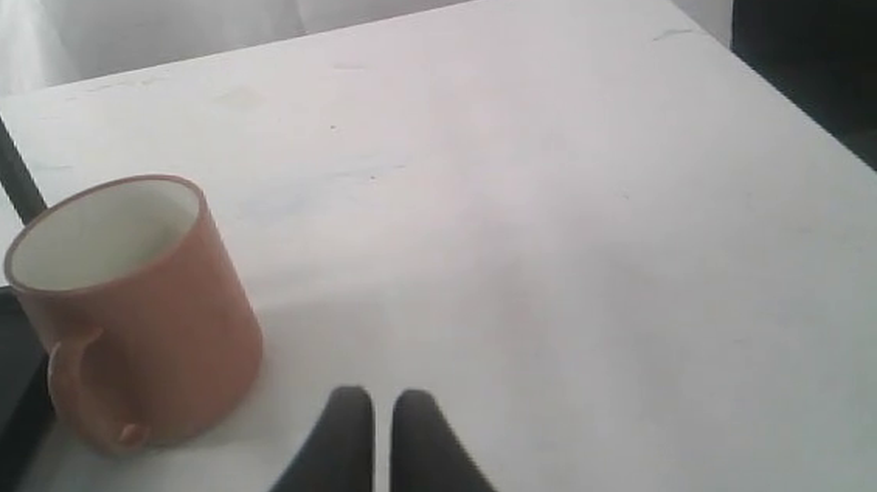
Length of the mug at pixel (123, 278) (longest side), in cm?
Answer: Approx. 12.3 cm
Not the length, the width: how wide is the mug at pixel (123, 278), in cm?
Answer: Approx. 8.2 cm
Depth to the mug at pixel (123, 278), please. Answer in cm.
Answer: Approx. 29.3 cm
